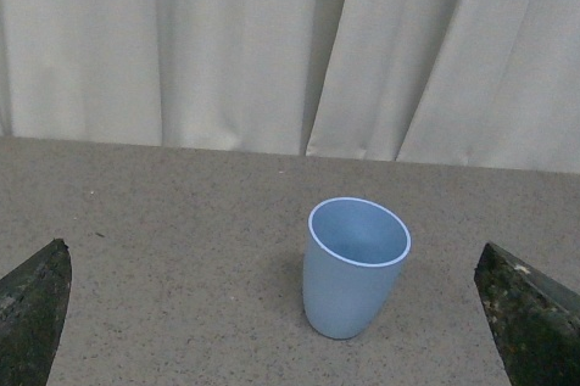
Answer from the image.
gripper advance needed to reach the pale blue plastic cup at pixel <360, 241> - 26.1 cm
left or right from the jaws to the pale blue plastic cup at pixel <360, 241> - Right
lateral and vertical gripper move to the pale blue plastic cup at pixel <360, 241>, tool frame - Right 11.1 cm, down 20.0 cm
